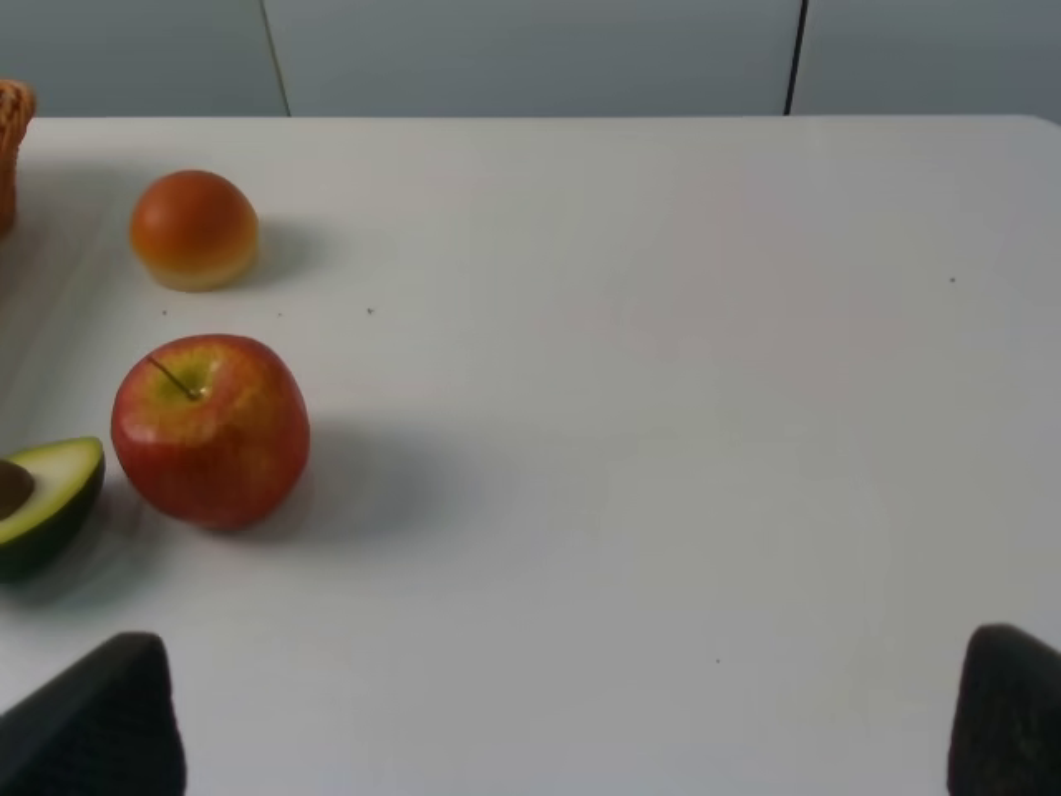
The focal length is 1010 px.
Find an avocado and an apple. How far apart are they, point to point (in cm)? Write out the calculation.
Avocado: pixel (50, 481), depth ≈ 42.4 cm
Apple: pixel (208, 418), depth ≈ 40.2 cm
Offset across the image ≈ 7.6 cm
Depth offset = 42.4 - 40.2 = 2.2 cm
Distance = √(offset across the image² + depth offset²) = √(7.6² + 2.2²) = 7.9 cm
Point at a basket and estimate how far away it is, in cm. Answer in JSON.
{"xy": [17, 95], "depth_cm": 55.1}
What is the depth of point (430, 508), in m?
0.447
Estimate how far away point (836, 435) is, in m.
0.468
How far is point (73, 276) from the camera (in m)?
0.550
